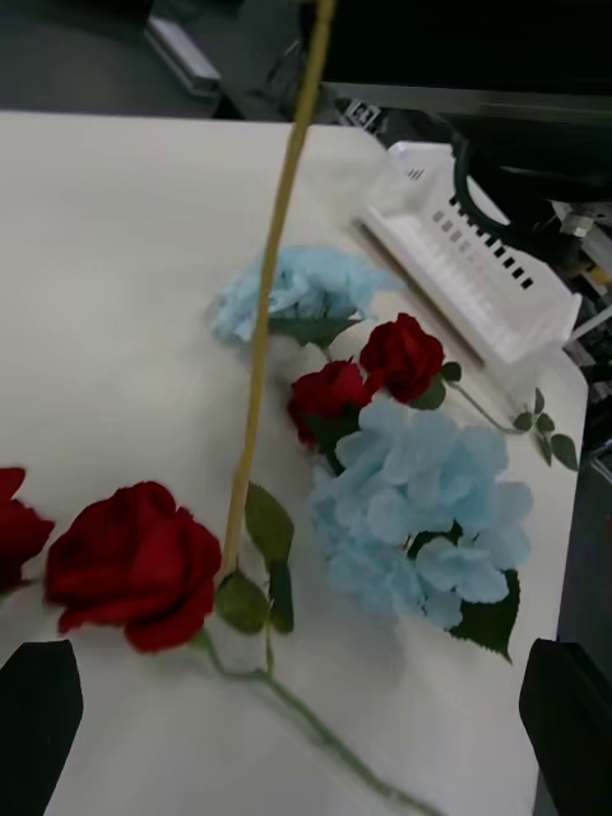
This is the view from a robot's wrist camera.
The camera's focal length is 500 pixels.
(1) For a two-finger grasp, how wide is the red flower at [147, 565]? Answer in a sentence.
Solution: Edge to edge, the red flower at [147, 565] spans 8.2 cm.
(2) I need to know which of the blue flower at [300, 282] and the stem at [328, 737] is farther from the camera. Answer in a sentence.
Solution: In terms of distance to the camera, between the blue flower at [300, 282] and the stem at [328, 737] the larger belongs to the blue flower.
